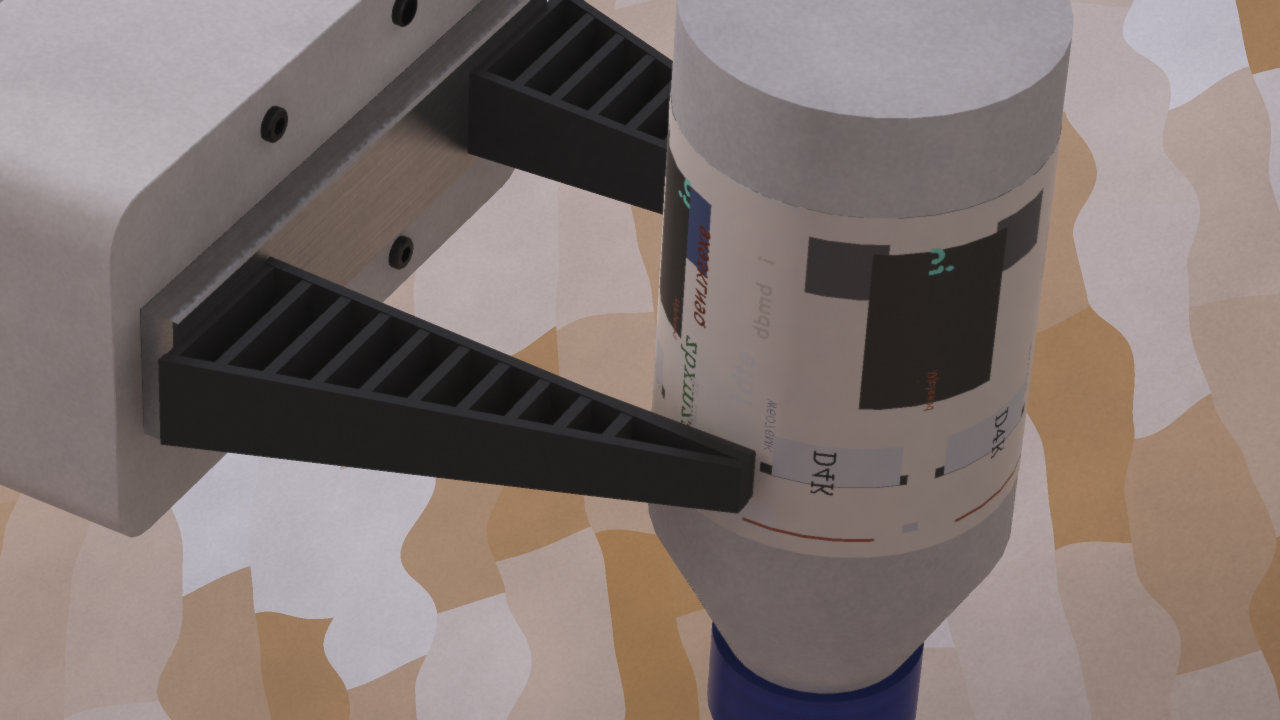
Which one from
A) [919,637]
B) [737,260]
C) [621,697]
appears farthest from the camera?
[621,697]

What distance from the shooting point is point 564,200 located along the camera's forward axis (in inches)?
35.94

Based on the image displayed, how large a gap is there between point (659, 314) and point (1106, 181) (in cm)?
29.3

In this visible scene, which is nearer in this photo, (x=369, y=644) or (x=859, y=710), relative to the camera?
(x=859, y=710)

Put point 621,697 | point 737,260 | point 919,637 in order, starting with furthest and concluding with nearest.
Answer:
1. point 621,697
2. point 919,637
3. point 737,260

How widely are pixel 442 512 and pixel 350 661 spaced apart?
0.123 feet

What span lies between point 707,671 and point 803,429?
0.805 feet

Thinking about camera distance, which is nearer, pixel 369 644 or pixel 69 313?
pixel 69 313

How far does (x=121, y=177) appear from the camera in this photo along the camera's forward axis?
578 mm

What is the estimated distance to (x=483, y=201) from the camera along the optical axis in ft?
2.209

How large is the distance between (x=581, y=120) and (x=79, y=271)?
0.088 meters

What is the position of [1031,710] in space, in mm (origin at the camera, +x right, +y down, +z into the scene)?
(69, 62, 783)

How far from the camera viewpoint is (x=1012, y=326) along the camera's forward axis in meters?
0.574

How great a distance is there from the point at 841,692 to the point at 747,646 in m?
0.016

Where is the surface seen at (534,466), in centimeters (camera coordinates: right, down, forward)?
(-1.4, 1.4, 58.1)

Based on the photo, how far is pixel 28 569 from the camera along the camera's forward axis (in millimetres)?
889

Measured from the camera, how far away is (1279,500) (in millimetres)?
797

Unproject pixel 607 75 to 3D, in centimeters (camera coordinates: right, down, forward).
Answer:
(-0.5, -4.1, 64.8)

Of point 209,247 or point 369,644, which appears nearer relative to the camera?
point 209,247

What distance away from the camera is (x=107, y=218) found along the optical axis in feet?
1.883

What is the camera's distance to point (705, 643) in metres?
0.818

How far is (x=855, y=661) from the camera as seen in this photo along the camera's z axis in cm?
60.5

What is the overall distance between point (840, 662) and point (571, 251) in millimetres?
307
